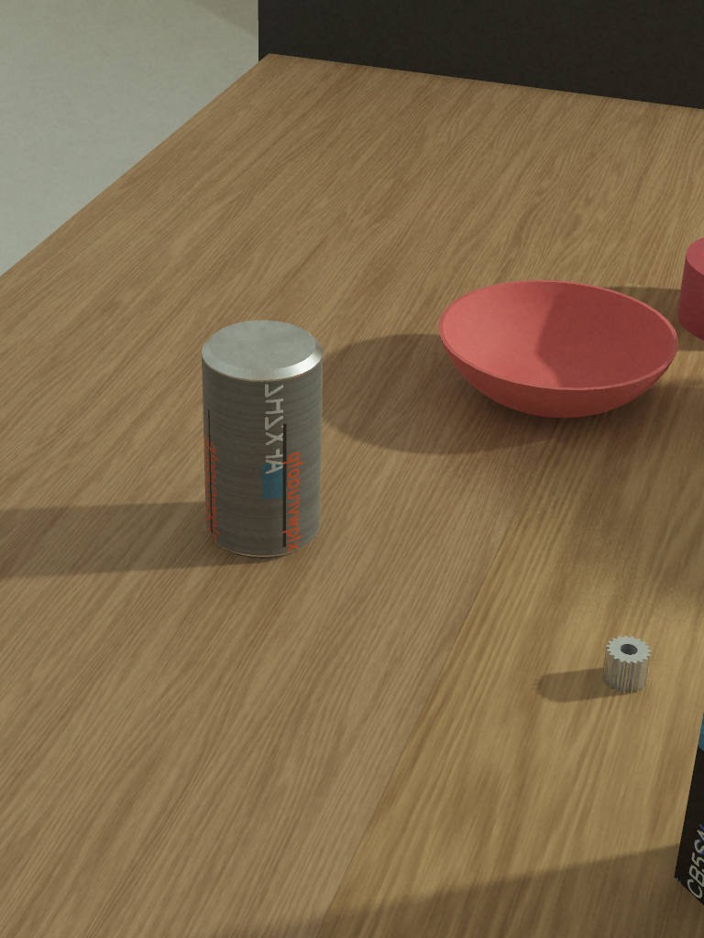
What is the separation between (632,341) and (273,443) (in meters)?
0.339

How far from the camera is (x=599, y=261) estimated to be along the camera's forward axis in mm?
1284

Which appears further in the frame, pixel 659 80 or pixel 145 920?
pixel 659 80

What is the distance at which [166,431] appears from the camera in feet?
3.436

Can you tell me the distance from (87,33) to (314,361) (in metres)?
3.845

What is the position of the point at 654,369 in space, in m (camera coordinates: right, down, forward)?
(0.200, -0.066, 1.083)

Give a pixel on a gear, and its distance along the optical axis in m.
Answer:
[626,664], 0.828 m

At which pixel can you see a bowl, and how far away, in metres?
(556, 345), 1.142 metres

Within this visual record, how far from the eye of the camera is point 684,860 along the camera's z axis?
28.30 inches

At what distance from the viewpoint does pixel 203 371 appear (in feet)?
2.920

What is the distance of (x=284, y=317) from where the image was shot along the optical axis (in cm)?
118.9

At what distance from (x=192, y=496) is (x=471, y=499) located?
168mm

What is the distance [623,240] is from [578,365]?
232 mm

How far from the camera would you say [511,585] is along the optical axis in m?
0.914

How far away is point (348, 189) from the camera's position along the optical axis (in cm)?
139.7

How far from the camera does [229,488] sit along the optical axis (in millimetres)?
907

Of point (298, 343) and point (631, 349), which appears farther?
point (631, 349)

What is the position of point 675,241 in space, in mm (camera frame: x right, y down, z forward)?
(260, -184, 1321)

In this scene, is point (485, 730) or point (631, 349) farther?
point (631, 349)
